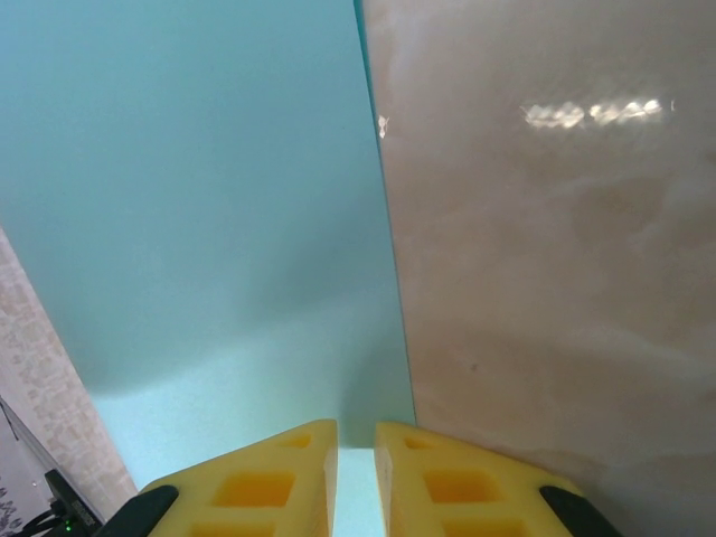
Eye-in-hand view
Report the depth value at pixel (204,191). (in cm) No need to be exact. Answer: 8 centimeters
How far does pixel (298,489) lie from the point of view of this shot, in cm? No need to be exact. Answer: 6 centimeters
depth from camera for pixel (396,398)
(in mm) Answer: 82 millimeters
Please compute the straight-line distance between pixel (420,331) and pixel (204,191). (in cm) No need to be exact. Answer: 5 centimeters
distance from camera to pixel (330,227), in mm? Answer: 74 millimeters
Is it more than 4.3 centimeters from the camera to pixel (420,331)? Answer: Yes
